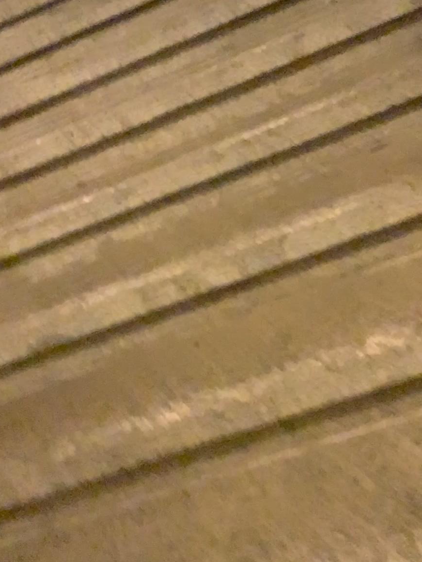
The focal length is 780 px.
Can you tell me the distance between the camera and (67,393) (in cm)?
164

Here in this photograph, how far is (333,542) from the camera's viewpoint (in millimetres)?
1132

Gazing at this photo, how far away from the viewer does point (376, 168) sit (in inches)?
66.7

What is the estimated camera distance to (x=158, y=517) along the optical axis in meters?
1.37

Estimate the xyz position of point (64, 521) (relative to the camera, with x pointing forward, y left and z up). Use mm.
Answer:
(1490, 275, -451)

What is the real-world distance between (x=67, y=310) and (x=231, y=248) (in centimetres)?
40

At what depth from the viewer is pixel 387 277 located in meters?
1.49

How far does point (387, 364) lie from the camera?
130 cm

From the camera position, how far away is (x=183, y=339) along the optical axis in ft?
5.27

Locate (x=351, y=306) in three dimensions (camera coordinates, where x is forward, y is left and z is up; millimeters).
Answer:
(1450, -264, -48)

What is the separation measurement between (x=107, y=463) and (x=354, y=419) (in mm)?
460

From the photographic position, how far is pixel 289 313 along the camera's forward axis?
5.00 ft

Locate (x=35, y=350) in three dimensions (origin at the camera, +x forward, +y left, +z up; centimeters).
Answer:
(178, 39, -16)

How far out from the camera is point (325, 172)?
176 centimetres
